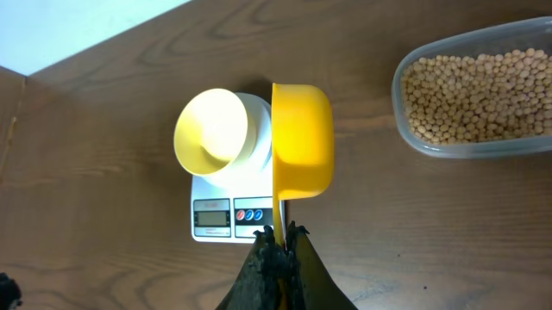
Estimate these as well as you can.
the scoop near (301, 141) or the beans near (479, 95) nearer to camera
The scoop
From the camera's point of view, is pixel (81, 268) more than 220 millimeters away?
Yes
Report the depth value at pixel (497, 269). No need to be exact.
274 millimeters
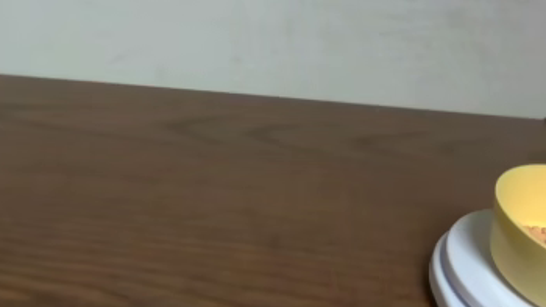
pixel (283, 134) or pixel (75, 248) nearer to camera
Pixel (75, 248)
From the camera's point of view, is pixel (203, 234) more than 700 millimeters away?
No
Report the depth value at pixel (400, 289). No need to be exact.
353 millimeters
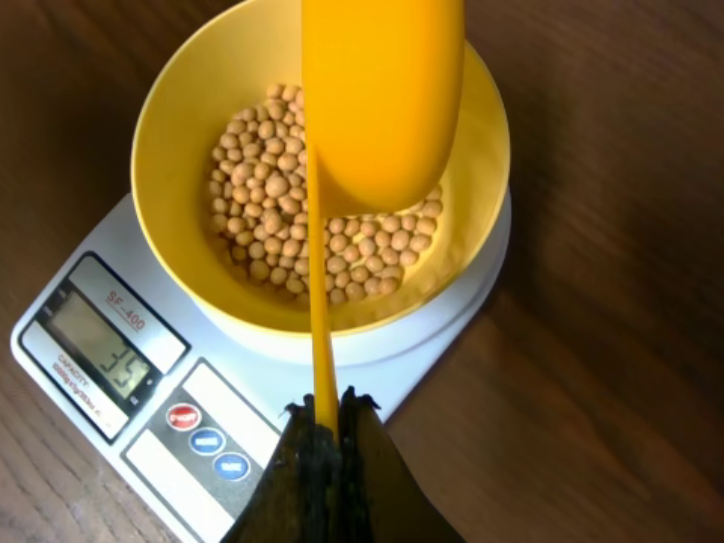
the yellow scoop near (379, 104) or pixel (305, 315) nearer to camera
The yellow scoop near (379, 104)
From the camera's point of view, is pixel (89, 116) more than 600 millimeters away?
No
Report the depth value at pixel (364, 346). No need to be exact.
187 millimeters
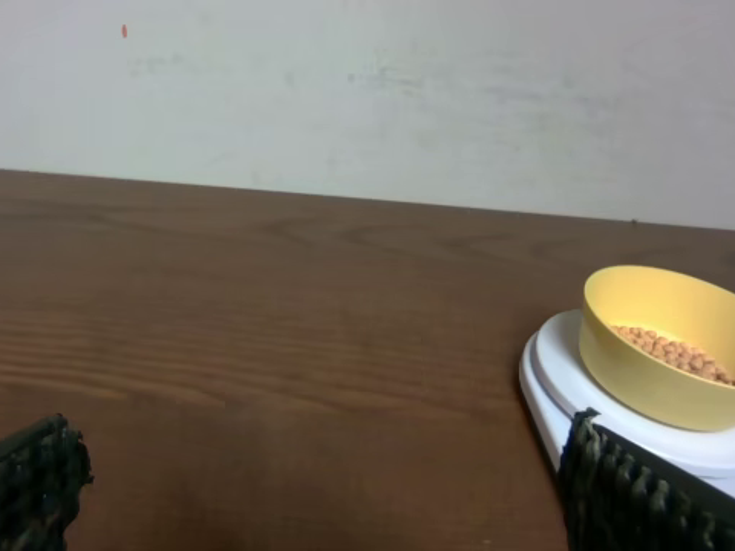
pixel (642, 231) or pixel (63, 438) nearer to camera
Pixel (63, 438)
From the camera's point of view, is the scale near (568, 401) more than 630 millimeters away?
No
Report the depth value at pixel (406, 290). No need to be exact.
453 millimeters
